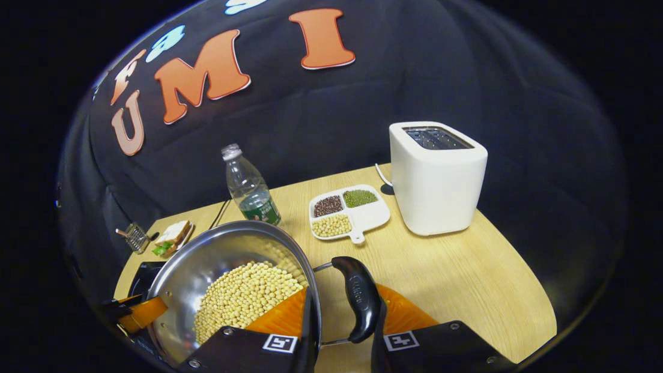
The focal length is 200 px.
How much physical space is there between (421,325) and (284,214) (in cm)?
41.2

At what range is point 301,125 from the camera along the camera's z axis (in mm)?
542

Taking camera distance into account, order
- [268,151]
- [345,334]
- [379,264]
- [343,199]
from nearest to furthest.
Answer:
[345,334], [379,264], [343,199], [268,151]

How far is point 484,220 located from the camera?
275 millimetres

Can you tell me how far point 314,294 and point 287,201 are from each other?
0.397 m

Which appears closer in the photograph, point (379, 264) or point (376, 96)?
point (379, 264)

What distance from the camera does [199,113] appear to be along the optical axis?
0.454m

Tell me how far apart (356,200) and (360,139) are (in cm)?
26.5

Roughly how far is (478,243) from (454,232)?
0.171 ft

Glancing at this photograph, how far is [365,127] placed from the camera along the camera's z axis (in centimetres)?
55.6

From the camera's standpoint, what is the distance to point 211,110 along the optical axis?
0.464 metres

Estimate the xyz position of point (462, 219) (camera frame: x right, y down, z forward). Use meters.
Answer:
(0.208, 0.055, 0.249)

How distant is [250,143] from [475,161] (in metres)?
0.573

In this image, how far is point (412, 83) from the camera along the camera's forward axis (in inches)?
19.02

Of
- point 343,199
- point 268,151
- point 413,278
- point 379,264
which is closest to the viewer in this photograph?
point 413,278

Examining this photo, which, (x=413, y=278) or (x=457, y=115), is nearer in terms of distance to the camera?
(x=413, y=278)

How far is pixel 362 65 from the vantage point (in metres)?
0.454

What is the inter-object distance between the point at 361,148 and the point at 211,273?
1.782 ft

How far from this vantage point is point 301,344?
0.060 m

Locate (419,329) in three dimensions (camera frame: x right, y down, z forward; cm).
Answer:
(4.2, 7.7, 6.0)

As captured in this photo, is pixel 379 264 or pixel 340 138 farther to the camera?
pixel 340 138

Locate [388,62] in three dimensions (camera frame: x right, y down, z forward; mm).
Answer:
(167, -434, 448)

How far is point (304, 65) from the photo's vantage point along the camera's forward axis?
1.453 feet
